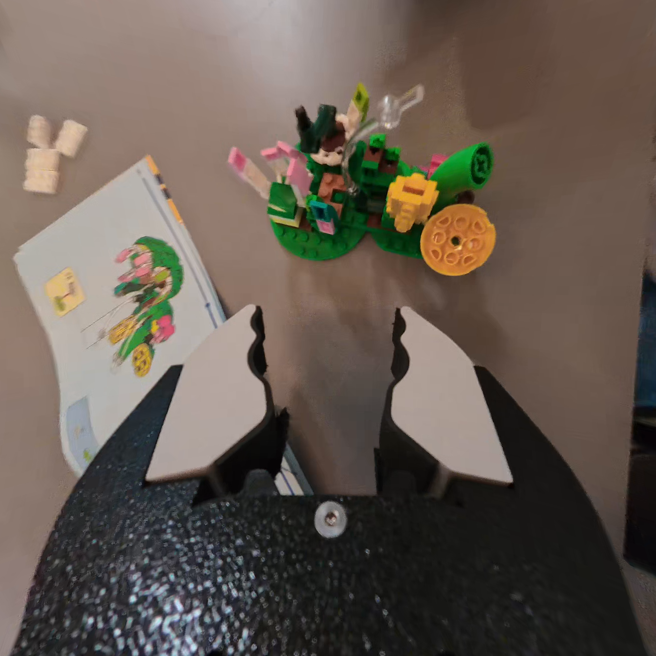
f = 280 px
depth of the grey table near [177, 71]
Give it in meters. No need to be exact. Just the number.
0.19
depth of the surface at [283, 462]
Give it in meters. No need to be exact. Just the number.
0.15
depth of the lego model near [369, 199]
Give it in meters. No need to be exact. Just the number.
0.14
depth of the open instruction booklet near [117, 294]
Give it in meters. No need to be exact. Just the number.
0.19
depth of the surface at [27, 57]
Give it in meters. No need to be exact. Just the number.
0.22
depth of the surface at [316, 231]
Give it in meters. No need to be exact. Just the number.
0.17
